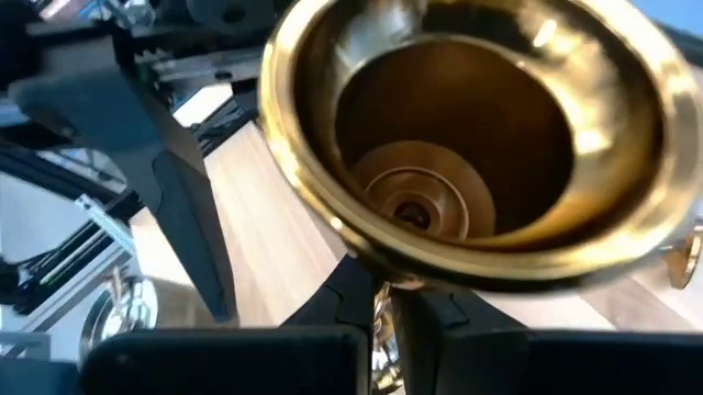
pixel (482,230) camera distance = 9.4 centimetres
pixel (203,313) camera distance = 28.7 centimetres
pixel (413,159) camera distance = 10.1 centimetres
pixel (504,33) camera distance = 8.4 centimetres
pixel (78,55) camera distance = 9.8 centimetres
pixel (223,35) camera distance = 11.6 centimetres
